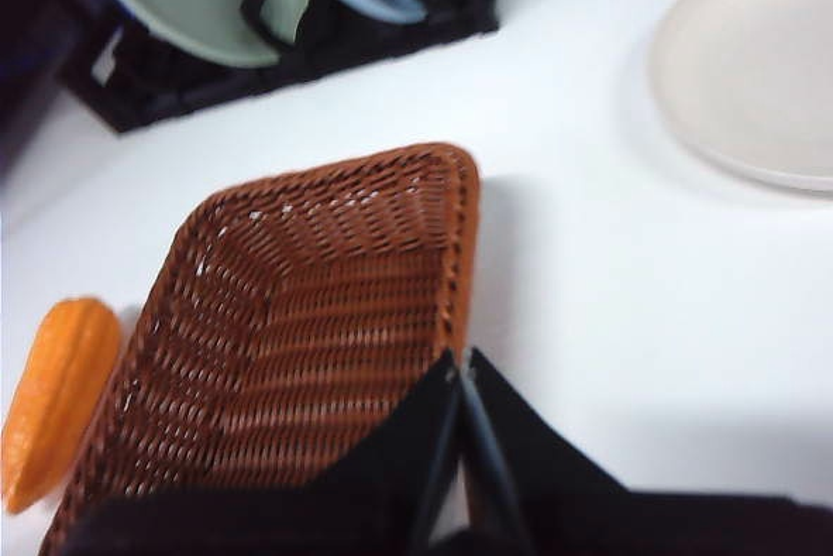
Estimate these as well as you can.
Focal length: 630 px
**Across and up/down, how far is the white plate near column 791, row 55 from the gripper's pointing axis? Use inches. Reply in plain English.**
The sideways and vertical offset from the gripper's axis to the white plate near column 791, row 55 is 7.4 in right and 1.6 in up.

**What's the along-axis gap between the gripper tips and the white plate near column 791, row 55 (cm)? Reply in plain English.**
Moving straight along its axis, the tool tip reaches the level of the white plate near column 791, row 55 after 27.5 cm.

